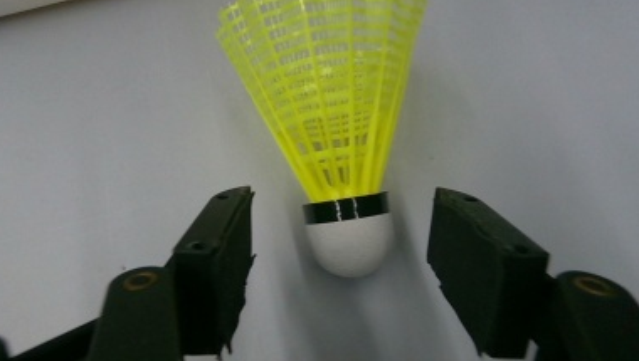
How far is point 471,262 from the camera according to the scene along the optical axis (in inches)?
2.91

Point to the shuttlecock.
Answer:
(332, 111)

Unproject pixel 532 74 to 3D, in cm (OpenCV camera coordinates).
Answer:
(8.4, -4.2, 14.8)

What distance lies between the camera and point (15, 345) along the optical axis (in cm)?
11.6

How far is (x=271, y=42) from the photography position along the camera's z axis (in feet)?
0.290

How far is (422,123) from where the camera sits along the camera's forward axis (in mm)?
142

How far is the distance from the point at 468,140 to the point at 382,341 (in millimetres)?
79

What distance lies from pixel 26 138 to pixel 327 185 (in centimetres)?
13.3

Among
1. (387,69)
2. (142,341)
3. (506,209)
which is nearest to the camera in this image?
(142,341)

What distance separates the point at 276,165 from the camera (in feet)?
0.450

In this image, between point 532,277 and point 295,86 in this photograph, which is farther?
point 295,86

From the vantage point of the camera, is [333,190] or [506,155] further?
[506,155]

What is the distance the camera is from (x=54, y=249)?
128 mm

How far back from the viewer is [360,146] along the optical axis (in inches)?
3.67

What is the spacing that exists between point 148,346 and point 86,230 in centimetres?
10.2

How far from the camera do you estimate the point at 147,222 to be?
0.131 meters

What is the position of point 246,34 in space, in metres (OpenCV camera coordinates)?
(-0.018, -0.036, 0.089)

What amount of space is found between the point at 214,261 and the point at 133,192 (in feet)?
0.285
